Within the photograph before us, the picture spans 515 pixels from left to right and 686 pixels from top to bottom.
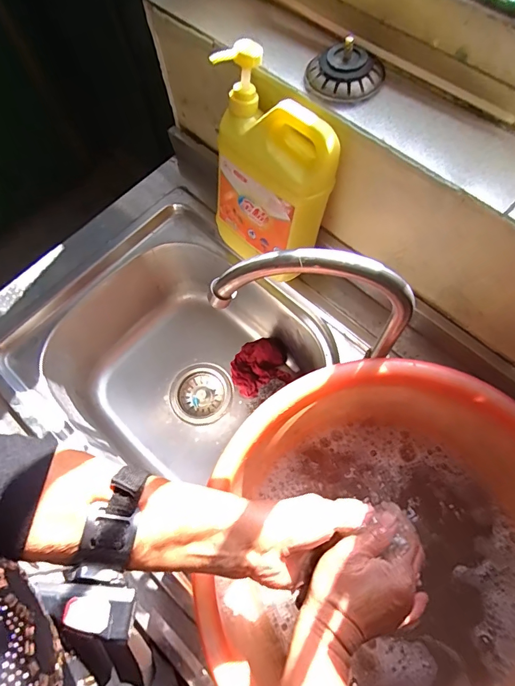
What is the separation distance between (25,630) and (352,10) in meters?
0.58

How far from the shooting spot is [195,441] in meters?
0.72

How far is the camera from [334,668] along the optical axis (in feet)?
0.99

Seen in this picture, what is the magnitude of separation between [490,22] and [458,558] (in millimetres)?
516

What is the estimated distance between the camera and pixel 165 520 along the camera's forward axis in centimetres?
31.0

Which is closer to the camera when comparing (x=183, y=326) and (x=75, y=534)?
(x=75, y=534)

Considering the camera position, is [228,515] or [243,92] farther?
[243,92]

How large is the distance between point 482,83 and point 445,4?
0.242 feet

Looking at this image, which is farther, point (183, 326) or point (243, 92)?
point (183, 326)

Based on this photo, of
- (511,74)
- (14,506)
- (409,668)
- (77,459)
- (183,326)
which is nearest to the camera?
(14,506)

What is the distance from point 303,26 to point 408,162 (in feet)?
0.78

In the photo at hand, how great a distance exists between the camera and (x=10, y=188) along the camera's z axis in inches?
56.22

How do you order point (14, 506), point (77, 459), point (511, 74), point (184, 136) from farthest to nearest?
point (184, 136) → point (511, 74) → point (77, 459) → point (14, 506)

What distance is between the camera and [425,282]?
507mm

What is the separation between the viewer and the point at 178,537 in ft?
1.01

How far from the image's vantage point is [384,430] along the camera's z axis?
0.53 m

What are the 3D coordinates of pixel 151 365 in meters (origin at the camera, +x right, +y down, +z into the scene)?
(-0.194, 0.040, 0.772)

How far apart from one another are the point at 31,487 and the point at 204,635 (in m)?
0.21

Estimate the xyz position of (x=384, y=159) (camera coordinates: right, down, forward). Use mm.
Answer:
(127, -184, 424)

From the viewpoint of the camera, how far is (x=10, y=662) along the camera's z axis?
215 mm

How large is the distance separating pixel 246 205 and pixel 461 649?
0.54 metres

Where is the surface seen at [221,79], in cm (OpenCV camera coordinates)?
(-4.5, -32.8, 52.5)

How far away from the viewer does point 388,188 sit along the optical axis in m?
0.45
